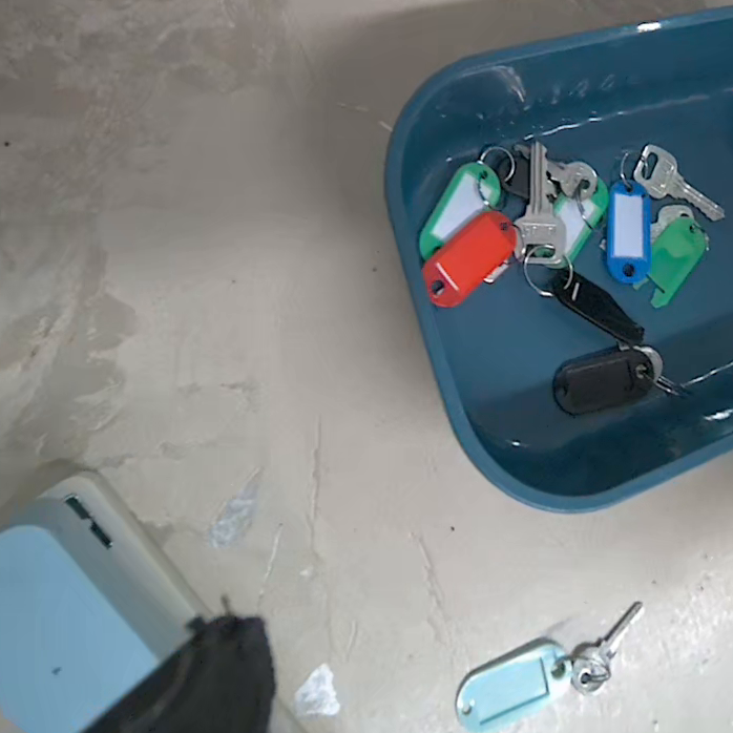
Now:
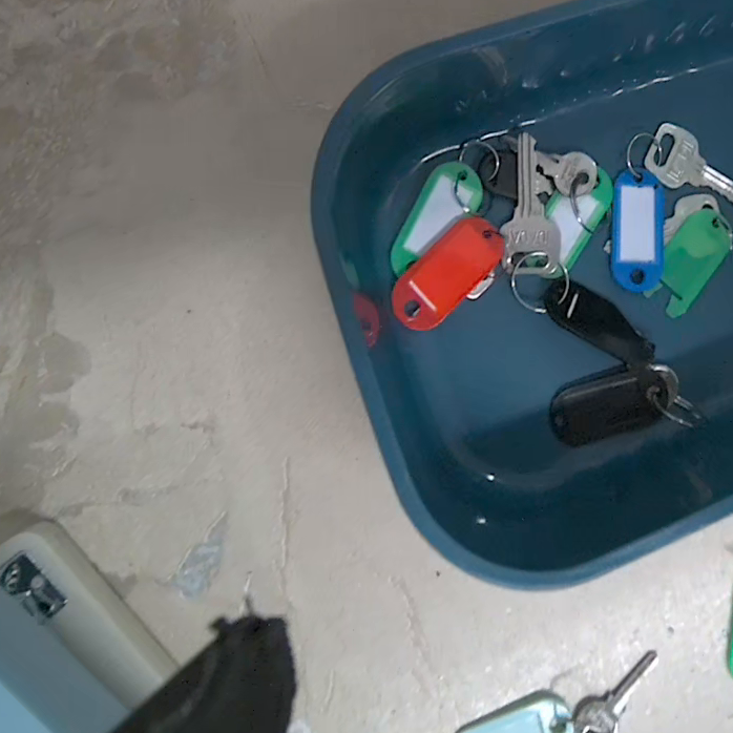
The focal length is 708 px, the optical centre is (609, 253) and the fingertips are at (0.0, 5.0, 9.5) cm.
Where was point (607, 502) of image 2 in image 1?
[609, 457]
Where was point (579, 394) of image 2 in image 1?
[578, 370]
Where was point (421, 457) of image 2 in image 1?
[460, 405]
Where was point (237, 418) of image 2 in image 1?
[274, 381]
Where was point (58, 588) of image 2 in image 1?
[104, 530]
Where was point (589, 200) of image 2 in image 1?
[590, 203]
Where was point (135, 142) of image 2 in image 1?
[190, 127]
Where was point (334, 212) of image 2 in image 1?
[401, 189]
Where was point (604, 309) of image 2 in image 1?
[601, 296]
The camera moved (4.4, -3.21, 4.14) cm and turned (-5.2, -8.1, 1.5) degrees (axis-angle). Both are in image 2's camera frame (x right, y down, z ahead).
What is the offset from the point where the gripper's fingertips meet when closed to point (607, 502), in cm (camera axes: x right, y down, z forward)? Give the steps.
Match in image 1: (609, 457)
Lens distortion: small
Without the rotation = (609, 457) rotated by (5.2, 8.1, -1.5) degrees = (713, 389)
Disparity in y = 389 - 502 = -113 px
Pixels from centre = 389 - 253 = 136 px
Depth = (focal length × move down - pixels from centre × move ahead) / disparity = (708 × (-3.21) - 136 × 4.14) / (-113) = (-2272.68 - 563.04) / (-113) = -2835.72 / (-113) = 25.1 cm
Right of the camera ≈ -0.1 cm
Down from the camera ≈ 8.2 cm
From the fingertips = (right, down, depth) - fingertips = (-0.1, 8.2, 25.1) - (0.0, 5.0, 9.5) = (-0.1, 3.2, 15.6) cm
Would closing now pinch that exact spot? no
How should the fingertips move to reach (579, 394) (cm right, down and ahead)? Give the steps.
Match in image 1: (578, 370)
Lens distortion: small
Without the rotation = (578, 370) rotated by (5.2, 8.1, -1.5) degrees = (680, 304)
Disparity in x = 680 - 579 = 101 px
Pixels from centre = 680 - 609 = 71 px
Depth = (focal length × move right - pixels from centre × move ahead) / disparity = (708 × 4.4 - 71 × 4.14) / 101 = (3115.2 - 293.94) / 101 = 2821.26 / 101 = 27.9 cm
Right of the camera ≈ -1.2 cm
Down from the camera ≈ 5.2 cm
From the fingertips = (right, down, depth) - fingertips = (-1.2, 5.2, 27.9) - (0.0, 5.0, 9.5) = (-1.2, 0.2, 18.4) cm
Would closing now pinch that exact spot? no
